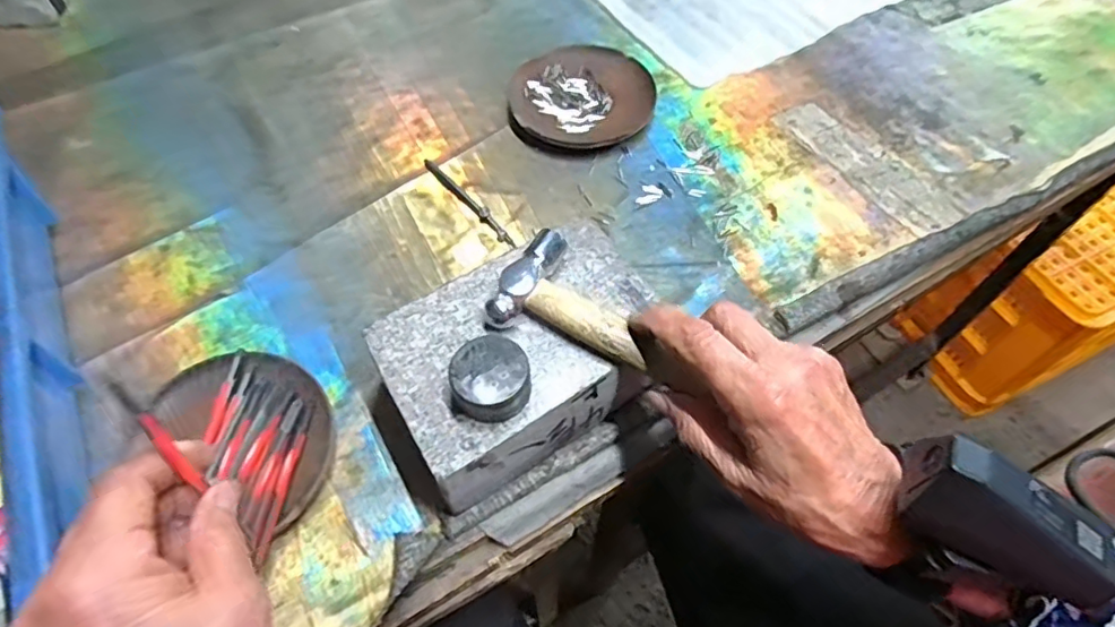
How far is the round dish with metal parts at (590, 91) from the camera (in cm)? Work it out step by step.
Edges: (506, 97), (656, 97)
Physical size ≈ 12.1 cm
Apparent size = 656 - 506 = 150 px
Focal length ≈ 630 px
Distance from the camera = focal length * physical size / apparent size = 630 * 12.1 / 150 = 50.8 cm
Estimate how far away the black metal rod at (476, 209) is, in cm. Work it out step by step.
Edges: (426, 159), (516, 247)
Physical size ≈ 9.0 cm
Apparent size = sqrt((516 - 426)^2 + (247 - 159)^2) = 126 px
Distance from the camera = focal length * physical size / apparent size = 630 * 9.0 / 126 = 45.0 cm
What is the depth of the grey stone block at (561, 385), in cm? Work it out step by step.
Edges: (385, 443), (653, 289)
Physical size ≈ 17.2 cm
Apparent size = sqrt((653 - 385)^2 + (443 - 289)^2) = 309 px
Distance from the camera = focal length * physical size / apparent size = 630 * 17.2 / 309 = 35.1 cm
